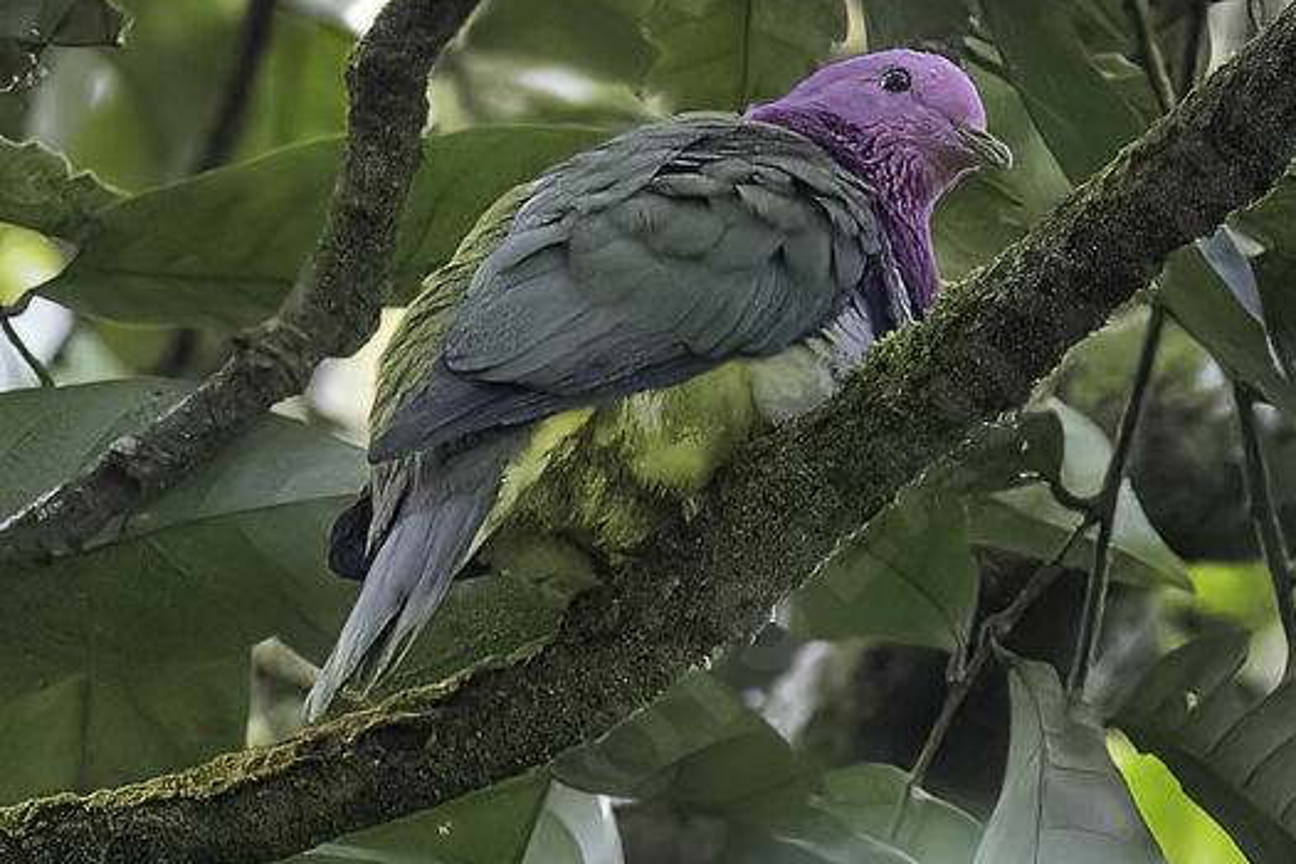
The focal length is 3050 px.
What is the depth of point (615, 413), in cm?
77.4
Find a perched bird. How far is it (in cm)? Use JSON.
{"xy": [643, 332], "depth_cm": 76.5}
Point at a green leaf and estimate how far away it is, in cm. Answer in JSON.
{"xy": [280, 225], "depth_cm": 93.0}
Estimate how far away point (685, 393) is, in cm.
77.1
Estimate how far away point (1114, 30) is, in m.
0.941
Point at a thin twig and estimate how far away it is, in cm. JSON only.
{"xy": [1109, 509], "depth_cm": 90.3}
